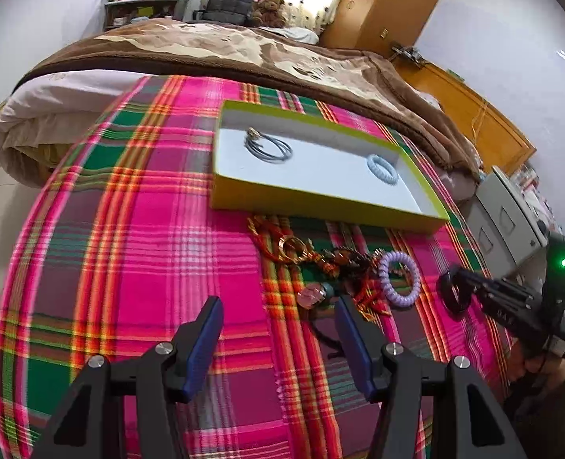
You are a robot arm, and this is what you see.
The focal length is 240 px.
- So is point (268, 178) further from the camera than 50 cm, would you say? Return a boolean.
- false
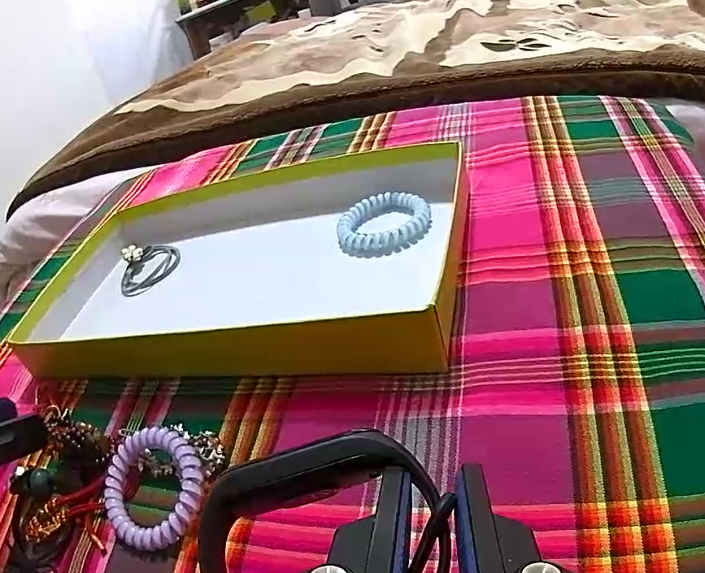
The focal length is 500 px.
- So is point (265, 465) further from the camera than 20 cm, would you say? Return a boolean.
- false
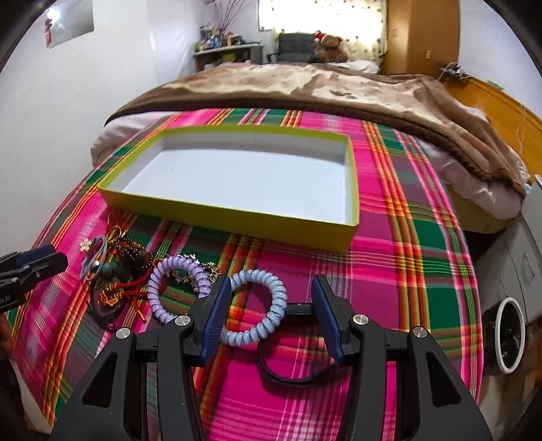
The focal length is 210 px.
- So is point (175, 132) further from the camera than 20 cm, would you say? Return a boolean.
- true
